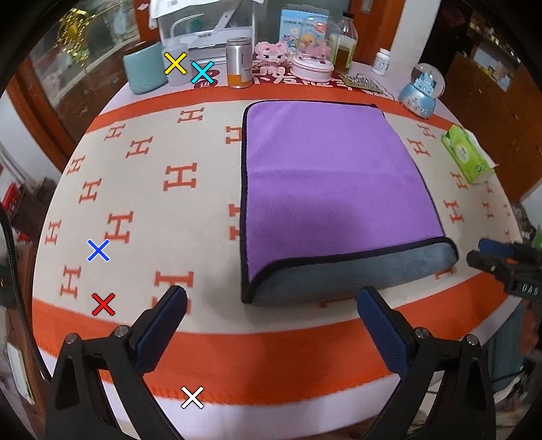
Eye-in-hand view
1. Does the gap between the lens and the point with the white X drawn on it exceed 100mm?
Yep.
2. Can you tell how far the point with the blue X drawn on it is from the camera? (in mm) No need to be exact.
203
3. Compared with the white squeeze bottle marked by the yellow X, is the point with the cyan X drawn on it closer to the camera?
Nope.
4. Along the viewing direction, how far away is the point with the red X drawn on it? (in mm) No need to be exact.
176
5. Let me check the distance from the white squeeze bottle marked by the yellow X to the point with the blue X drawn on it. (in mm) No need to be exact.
423
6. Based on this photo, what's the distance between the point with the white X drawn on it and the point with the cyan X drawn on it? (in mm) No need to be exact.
646
